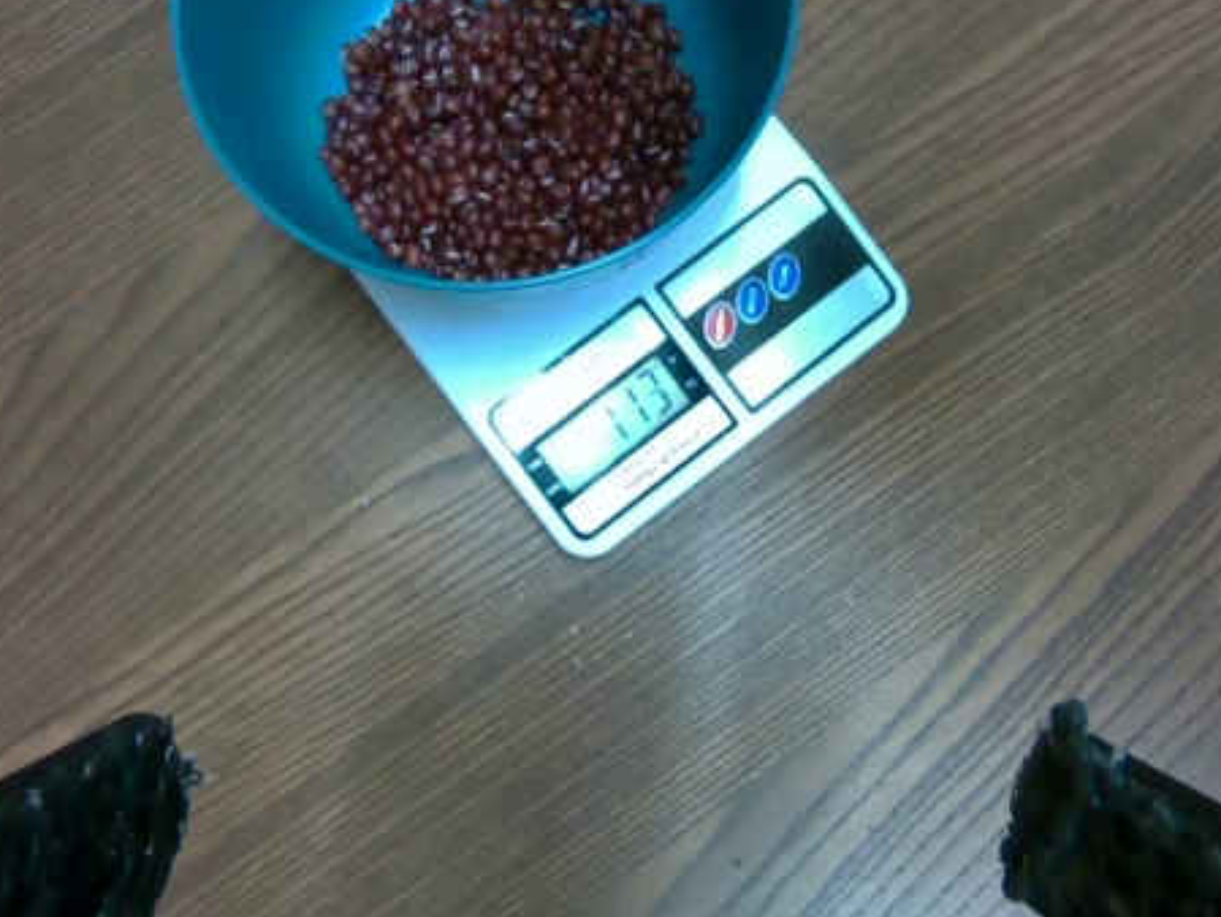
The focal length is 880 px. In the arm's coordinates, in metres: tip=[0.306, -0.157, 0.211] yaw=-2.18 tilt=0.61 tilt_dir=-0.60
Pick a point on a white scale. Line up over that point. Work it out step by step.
White scale: at (785, 288)
Going straight down, the gripper lands at: (615, 647)
Gap right in the image ≈ 0.058 m
Gap up in the image ≈ 0.125 m
Image right, in the arm's axes = (cos(yaw), sin(yaw)) = (cos(-2.18), sin(-2.18)) = (-0.572, -0.820)
Image up, in the arm's axes = (-sin(yaw), cos(yaw)) = (0.820, -0.572)
Move = gap right × image right + gap up × image up = 0.058 × (-0.572, -0.820) + 0.125 × (0.820, -0.572) = (0.069, -0.119) m
Target = tip + move = (0.306, -0.157) + (0.069, -0.119) = (0.375, -0.276) m
Distance to move = √(0.069² + (-0.119)²) = 0.138 m
Already lined up (within 0.02 m)? 0.138 ≥ 0.02, so no
